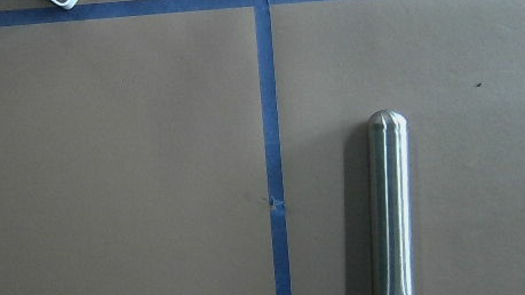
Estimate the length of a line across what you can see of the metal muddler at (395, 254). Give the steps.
Physical span ~ 2.3 cm
Edge pixels: (372, 254), (411, 254)
Span in the image = 411 - 372 = 39 px
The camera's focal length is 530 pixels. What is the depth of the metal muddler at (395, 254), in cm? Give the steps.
Depth = focal length * physical span / span in the image = 530 * 2.3 / 39 = 31.3 cm
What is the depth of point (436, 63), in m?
0.340
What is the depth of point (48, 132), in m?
0.337
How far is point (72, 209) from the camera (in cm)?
34.0
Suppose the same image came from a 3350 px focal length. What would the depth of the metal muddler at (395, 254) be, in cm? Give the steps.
Depth = focal length * physical span / span in the image = 3350 * 2.3 / 39 = 197.6 cm
